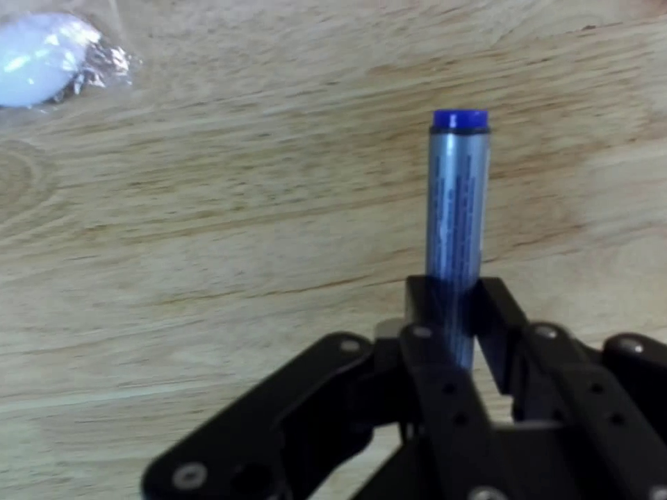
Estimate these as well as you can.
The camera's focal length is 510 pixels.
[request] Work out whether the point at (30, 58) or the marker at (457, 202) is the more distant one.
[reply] The point at (30, 58)
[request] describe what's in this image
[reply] A black gripper is around a silver marker with a blue end over a light wood-grain surface, with a shiny white object in clear plastic at the top left.
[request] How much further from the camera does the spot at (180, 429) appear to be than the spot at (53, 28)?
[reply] Roughly 9.9 centimeters
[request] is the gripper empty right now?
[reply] No, it's around a marker.
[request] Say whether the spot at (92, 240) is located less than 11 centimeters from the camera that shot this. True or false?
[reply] False
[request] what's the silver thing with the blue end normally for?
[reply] It looks like a marker, which is used for writing or drawing.
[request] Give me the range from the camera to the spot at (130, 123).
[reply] Roughly 23.1 centimeters
